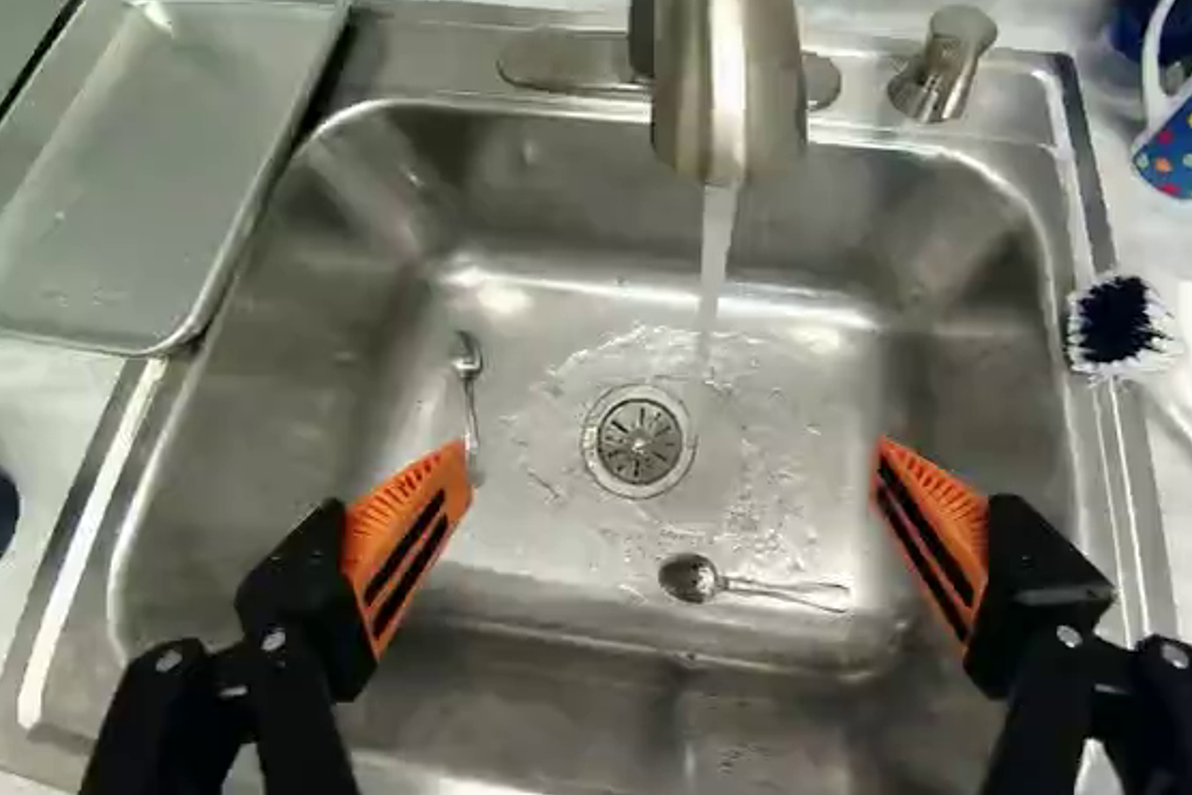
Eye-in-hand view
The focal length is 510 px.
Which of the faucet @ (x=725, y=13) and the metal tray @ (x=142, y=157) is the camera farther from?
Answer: The metal tray.
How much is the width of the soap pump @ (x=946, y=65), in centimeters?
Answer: Roughly 4 cm.
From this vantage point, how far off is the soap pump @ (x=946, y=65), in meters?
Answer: Roughly 0.34 m.
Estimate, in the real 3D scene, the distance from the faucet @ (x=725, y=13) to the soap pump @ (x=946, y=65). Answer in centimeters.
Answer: Roughly 27 cm.
